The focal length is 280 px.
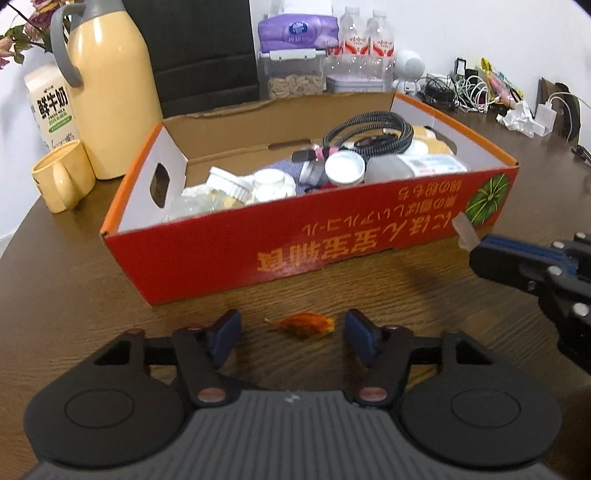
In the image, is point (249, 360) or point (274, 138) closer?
point (249, 360)

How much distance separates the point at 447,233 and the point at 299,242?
13.6 cm

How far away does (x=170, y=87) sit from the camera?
40.0cm

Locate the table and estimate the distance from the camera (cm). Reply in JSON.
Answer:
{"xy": [74, 280], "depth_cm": 20.5}

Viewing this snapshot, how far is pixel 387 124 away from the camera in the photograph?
0.788 ft

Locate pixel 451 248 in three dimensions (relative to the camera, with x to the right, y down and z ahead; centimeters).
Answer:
(13.5, 0.1, 21.0)

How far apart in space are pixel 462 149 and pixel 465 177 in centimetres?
11.2

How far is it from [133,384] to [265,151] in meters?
0.335

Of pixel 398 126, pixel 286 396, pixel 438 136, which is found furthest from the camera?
pixel 438 136

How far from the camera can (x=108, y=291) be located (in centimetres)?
19.5

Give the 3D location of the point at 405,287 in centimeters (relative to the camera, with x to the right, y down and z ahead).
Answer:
(8.0, 2.9, 18.6)

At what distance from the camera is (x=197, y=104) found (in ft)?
1.420

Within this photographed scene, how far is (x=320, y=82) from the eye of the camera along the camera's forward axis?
43.6 centimetres

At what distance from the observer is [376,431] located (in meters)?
0.046

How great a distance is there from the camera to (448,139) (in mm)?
262

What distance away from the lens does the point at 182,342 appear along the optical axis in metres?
0.086

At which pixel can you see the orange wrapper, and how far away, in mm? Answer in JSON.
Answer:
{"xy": [302, 324], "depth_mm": 159}

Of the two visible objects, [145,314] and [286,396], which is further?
[145,314]

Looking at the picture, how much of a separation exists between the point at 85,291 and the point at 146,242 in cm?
12.6
